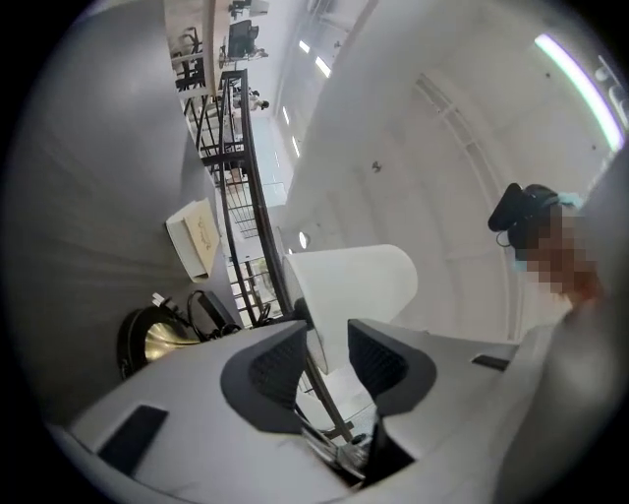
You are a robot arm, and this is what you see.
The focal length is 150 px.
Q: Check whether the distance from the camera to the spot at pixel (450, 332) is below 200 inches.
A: Yes
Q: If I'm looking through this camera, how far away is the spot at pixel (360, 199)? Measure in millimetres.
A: 3465 millimetres from the camera.
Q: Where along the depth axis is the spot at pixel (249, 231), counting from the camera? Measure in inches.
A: It's 227.5 inches away.
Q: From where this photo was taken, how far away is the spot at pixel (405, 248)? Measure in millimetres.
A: That's 2683 millimetres.
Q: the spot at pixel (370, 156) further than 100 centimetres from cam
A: Yes
